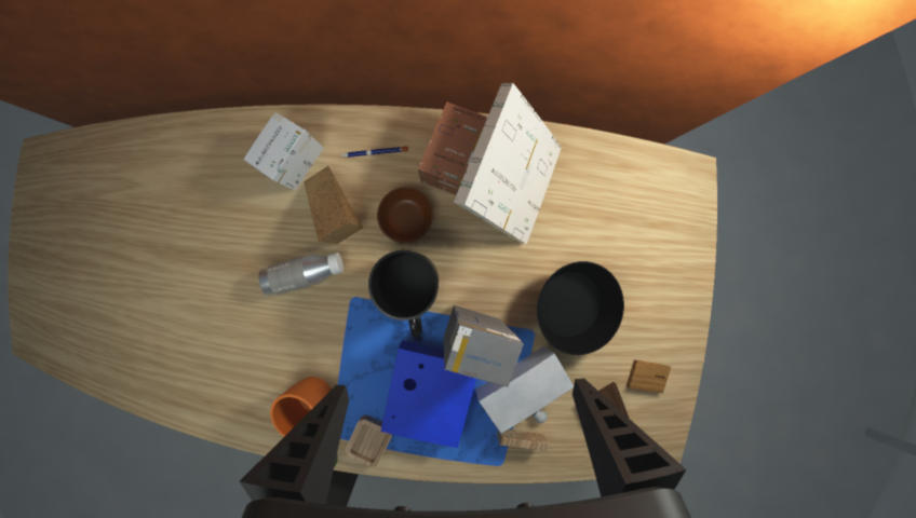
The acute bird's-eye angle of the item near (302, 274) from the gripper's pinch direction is 13°.
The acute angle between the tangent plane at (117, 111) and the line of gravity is 0°.
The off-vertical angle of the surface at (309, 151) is 0°.
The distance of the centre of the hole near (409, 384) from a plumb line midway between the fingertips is 125 millimeters.
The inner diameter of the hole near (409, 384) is 18 millimeters.
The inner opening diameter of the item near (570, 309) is 129 millimeters.
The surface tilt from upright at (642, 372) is 90°.
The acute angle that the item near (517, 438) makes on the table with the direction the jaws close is 14°.
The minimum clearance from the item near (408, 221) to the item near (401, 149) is 60 millimeters.
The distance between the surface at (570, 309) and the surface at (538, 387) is 131 millimeters.
